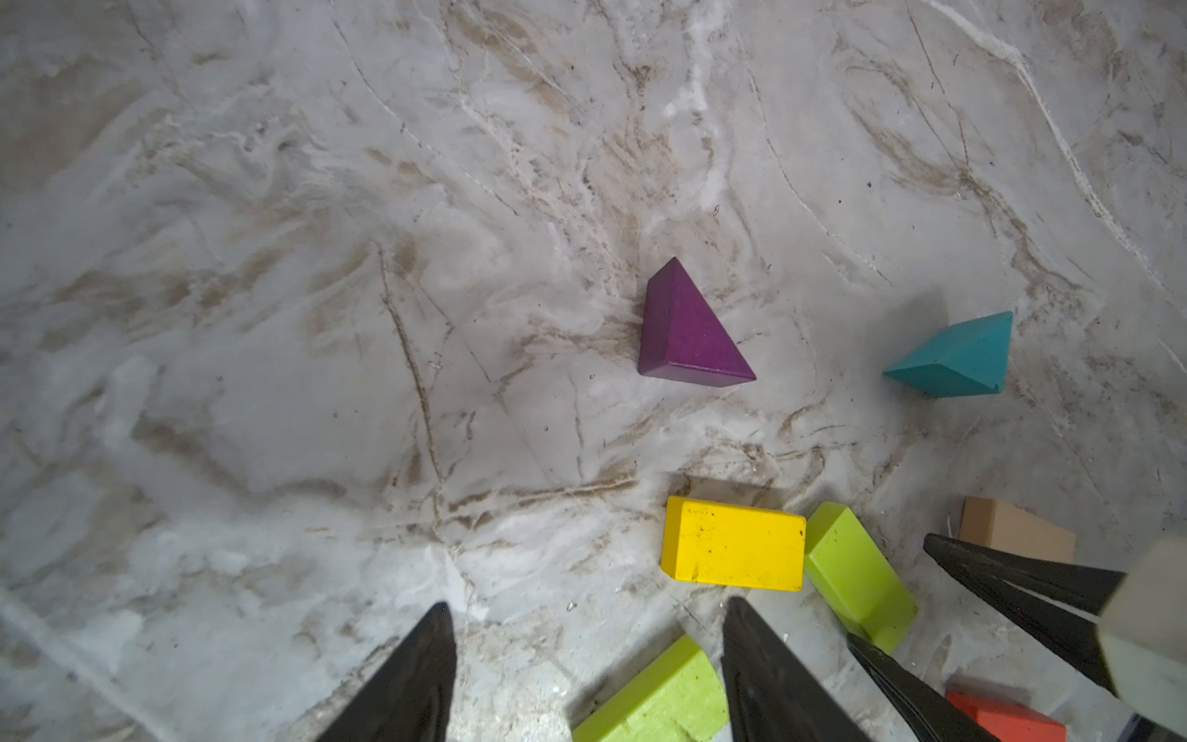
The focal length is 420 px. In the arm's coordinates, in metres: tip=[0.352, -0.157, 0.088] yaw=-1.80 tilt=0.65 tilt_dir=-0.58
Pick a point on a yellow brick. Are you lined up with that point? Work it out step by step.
Yellow brick: at (727, 545)
Where the gripper would land, going straight down: (539, 543)
Error right in the image ≈ 0.076 m
Error up in the image ≈ -0.001 m
Image right, in the arm's axes = (cos(yaw), sin(yaw)) = (cos(-1.80), sin(-1.80)) = (-0.227, -0.974)
Image up, in the arm's axes = (-sin(yaw), cos(yaw)) = (0.974, -0.227)
Move = error right × image right + error up × image up = 0.076 × (-0.227, -0.974) + (-0.001) × (0.974, -0.227) = (-0.018, -0.074) m
Goal = tip + move = (0.352, -0.157) + (-0.018, -0.074) = (0.334, -0.231) m
Length of the move = √((-0.018)² + (-0.074)²) = 0.076 m
Lined up (within 0.02 m)? 0.076 ≥ 0.02, so no
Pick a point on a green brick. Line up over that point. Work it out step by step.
Green brick: at (850, 573)
Where the gripper would land, going straight down: (539, 543)
Error right in the image ≈ 0.137 m
Error up in the image ≈ -0.015 m
Image right, in the arm's axes = (cos(yaw), sin(yaw)) = (cos(-1.80), sin(-1.80)) = (-0.227, -0.974)
Image up, in the arm's axes = (-sin(yaw), cos(yaw)) = (0.974, -0.227)
Move = error right × image right + error up × image up = 0.137 × (-0.227, -0.974) + (-0.015) × (0.974, -0.227) = (-0.046, -0.130) m
Goal = tip + move = (0.352, -0.157) + (-0.046, -0.130) = (0.306, -0.287) m
Length of the move = √((-0.046)² + (-0.130)²) = 0.138 m
Lined up before moving (within 0.02 m)? 0.138 ≥ 0.02, so no
